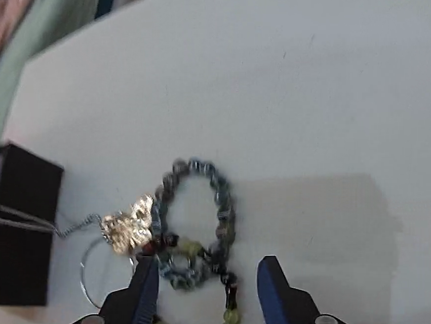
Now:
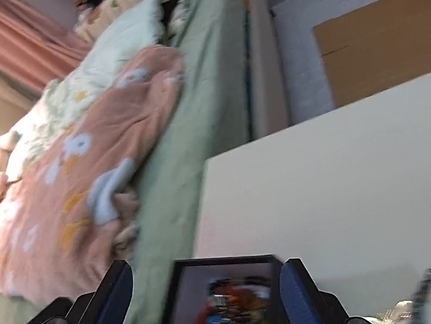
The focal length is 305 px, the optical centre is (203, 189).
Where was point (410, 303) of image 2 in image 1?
[150, 200]
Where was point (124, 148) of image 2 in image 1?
out of view
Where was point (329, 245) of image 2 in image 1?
[88, 134]
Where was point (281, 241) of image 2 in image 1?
[54, 134]
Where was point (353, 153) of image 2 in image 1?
[134, 40]
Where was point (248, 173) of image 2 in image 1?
[48, 72]
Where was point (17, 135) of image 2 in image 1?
out of view
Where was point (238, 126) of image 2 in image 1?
hidden
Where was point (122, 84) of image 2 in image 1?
out of view
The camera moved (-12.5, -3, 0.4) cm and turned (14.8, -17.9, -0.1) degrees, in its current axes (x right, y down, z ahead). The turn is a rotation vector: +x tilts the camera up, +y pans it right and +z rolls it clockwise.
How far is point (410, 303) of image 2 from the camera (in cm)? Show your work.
Match in image 1: (150, 200)
Lens distortion: too large to triangulate
Depth by eye ≈ 17.3 cm
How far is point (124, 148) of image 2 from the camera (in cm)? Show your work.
Match in image 1: out of view, so can't triangulate
Depth by eye ≈ 52.9 cm
